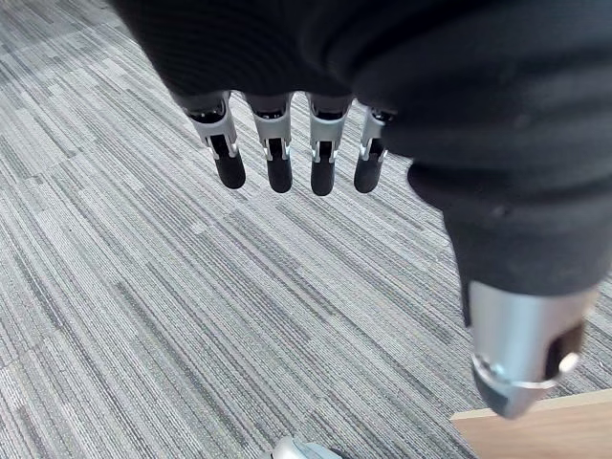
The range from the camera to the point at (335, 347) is 0.591 m.
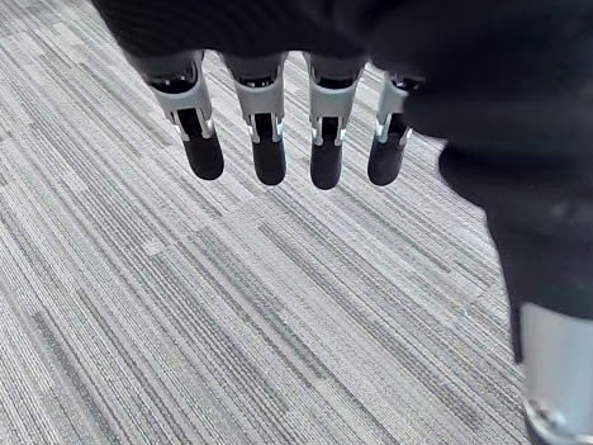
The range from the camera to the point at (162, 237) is 0.751 m.
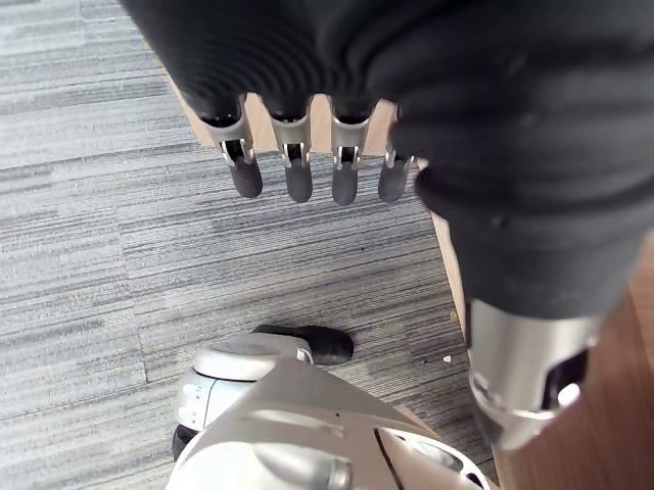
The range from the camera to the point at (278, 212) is 0.600 m.
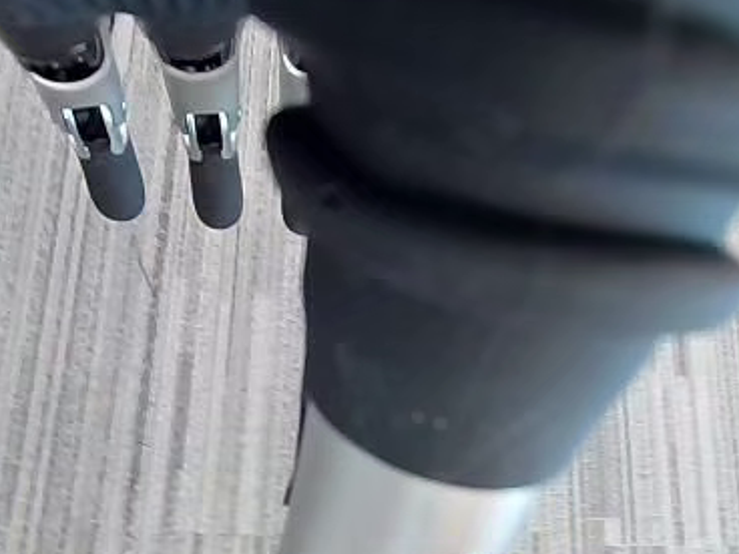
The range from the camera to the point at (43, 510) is 0.489 m.
